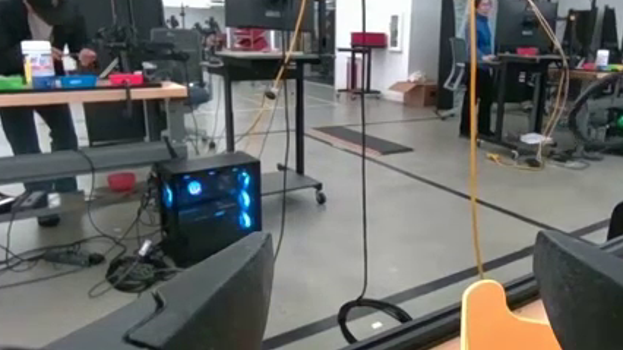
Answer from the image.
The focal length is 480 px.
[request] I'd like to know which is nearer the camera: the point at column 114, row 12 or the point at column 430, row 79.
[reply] The point at column 114, row 12 is closer.
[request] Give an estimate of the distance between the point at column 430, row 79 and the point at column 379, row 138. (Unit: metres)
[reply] Best guess: 1.70 metres.
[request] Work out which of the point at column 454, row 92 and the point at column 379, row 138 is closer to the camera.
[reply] Going with the point at column 379, row 138.
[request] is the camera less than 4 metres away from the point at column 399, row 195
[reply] yes
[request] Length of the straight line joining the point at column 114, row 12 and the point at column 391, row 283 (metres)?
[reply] Approximately 1.55 metres.
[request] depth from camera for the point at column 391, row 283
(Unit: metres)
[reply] Somewhere near 1.95 metres.
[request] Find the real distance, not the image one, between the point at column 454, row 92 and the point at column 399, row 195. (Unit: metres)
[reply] Somewhere around 2.57 metres.
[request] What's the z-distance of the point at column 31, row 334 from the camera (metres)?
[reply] Its depth is about 1.64 metres.
